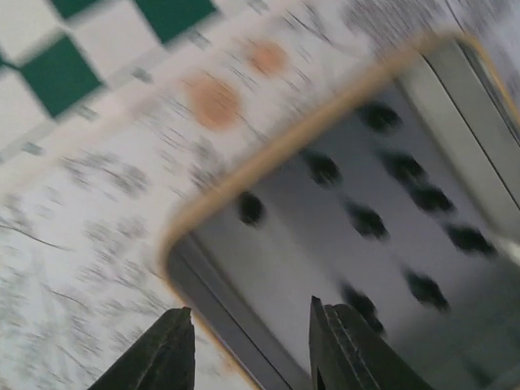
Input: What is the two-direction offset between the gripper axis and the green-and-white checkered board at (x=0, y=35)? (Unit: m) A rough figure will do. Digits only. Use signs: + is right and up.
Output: -0.14, 0.05
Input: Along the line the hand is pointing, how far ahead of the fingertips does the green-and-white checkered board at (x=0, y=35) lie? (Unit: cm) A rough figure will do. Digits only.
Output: 16
